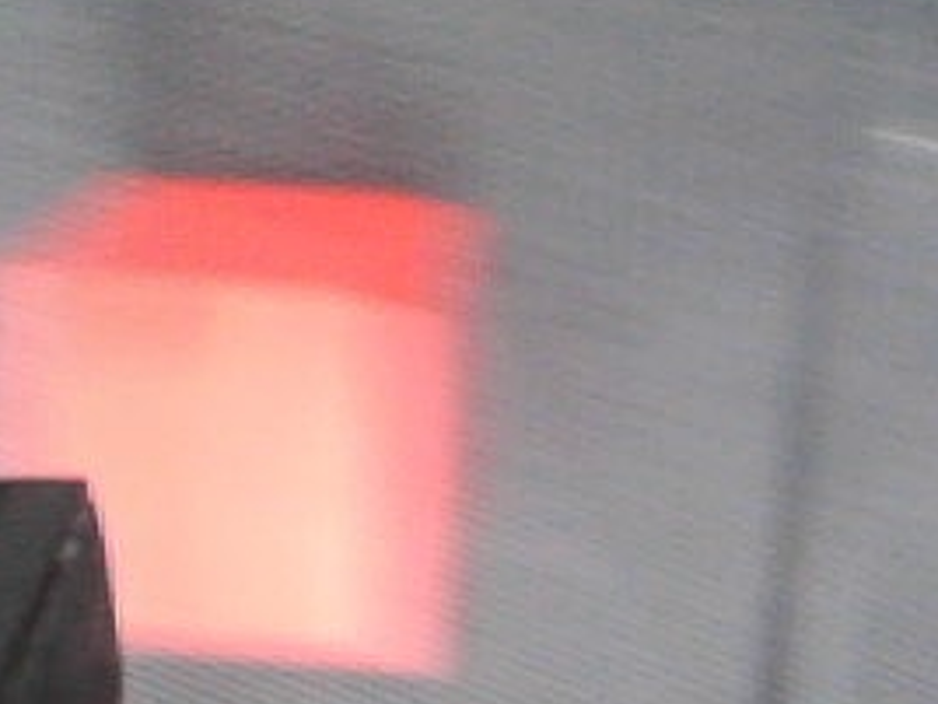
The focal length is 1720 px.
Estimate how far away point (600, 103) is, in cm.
17.0
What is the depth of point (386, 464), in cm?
14.4
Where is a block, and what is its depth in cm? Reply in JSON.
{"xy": [243, 425], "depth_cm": 14.4}
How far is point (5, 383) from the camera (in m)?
0.182
